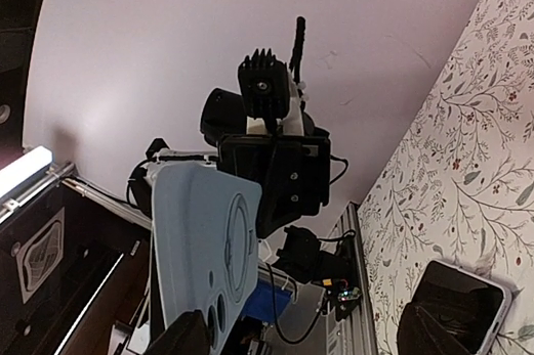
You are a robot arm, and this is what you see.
**How far sideways must you move the gripper to be aligned with the phone (millimetres)?**
right 170

**Given the gripper's current pointing direction, how far ahead of the fingertips is the phone (millimetres)?**
138

